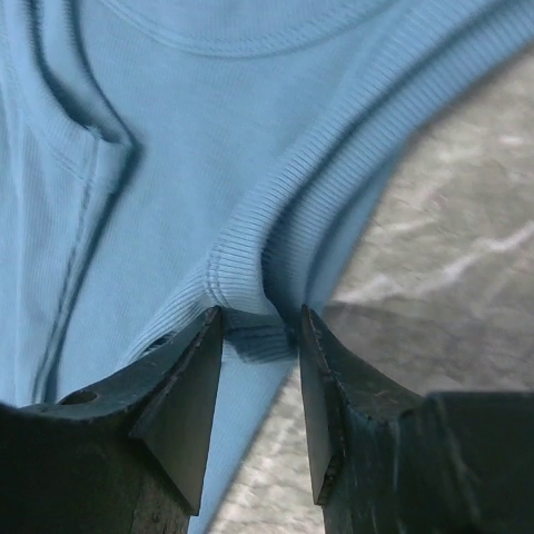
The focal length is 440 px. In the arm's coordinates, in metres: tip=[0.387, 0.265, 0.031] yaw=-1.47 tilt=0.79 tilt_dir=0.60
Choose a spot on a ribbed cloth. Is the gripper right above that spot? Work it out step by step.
Ribbed cloth: pixel (185, 156)
Where the gripper would land: (259, 319)
Gap right in the image ≈ -0.038 m
Gap up in the image ≈ 0.055 m
Image right, in the arm's axes = (cos(yaw), sin(yaw)) = (cos(-1.47), sin(-1.47)) = (0.101, -0.995)
Image up, in the arm's axes = (-sin(yaw), cos(yaw)) = (0.995, 0.101)
Move = gap right × image right + gap up × image up = -0.038 × (0.101, -0.995) + 0.055 × (0.995, 0.101) = (0.051, 0.043) m
Goal = tip + move = (0.387, 0.265) + (0.051, 0.043) = (0.438, 0.308) m
Distance to move = √(0.051² + 0.043²) = 0.067 m
Lined up (within 0.02 m)? 0.067 ≥ 0.02, so no
